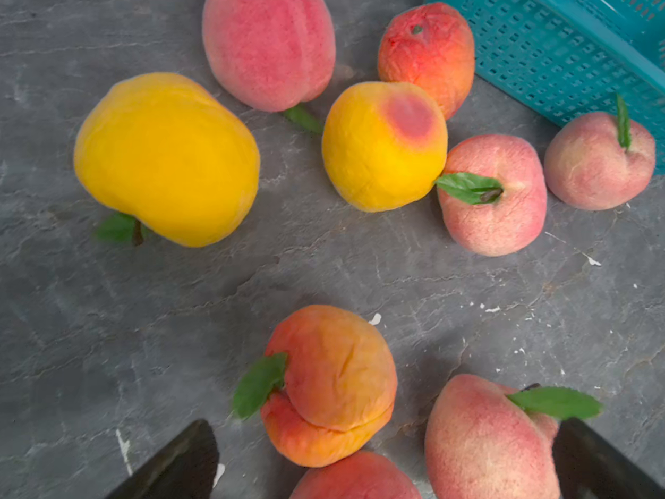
In the pointing direction, the distance still to close between the jaws and the pink-red peach located at 267,27 is 14 cm.
In the gripper's camera frame, the direction toward the pink-red peach located at 267,27 is up.
The TCP must translate sideways to align with the pink-red peach located at 267,27, by 6 cm left.
